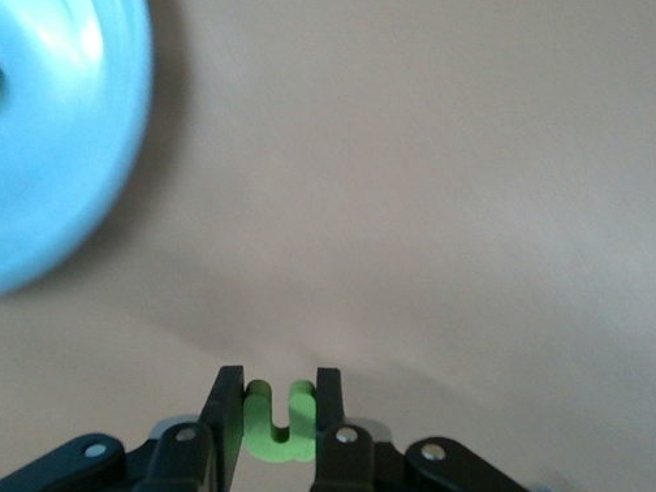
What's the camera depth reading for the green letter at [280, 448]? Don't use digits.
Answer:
Fifteen centimetres
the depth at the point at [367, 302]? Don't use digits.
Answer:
Twenty-two centimetres
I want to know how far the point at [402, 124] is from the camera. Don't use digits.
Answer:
Twenty-one centimetres
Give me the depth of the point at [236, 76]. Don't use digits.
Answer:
Twenty-one centimetres
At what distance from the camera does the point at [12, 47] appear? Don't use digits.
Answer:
Twenty centimetres
